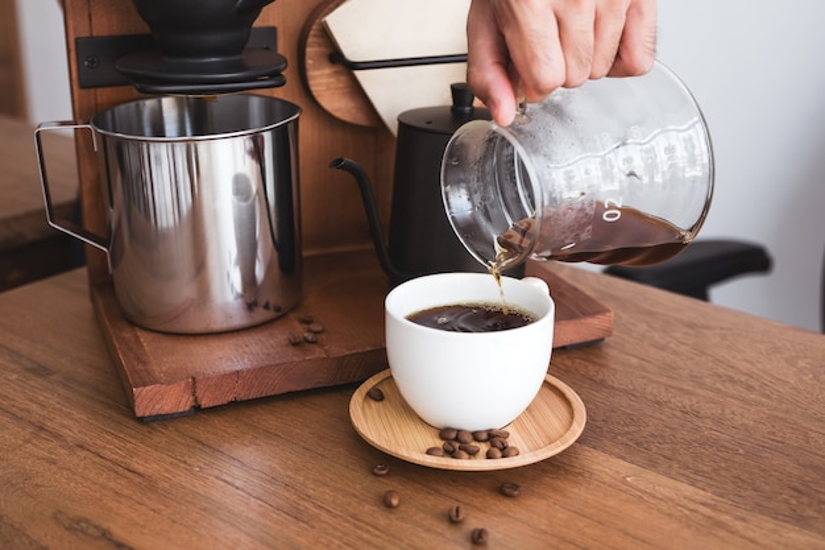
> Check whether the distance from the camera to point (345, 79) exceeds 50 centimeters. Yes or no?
Yes.
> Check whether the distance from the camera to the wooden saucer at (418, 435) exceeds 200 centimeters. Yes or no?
No.
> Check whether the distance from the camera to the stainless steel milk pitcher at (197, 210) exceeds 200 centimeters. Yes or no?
No.
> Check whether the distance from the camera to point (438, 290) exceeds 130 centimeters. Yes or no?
No.
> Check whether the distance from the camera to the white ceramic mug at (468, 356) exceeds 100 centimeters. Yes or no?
No.
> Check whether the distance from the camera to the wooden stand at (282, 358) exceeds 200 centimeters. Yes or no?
No.
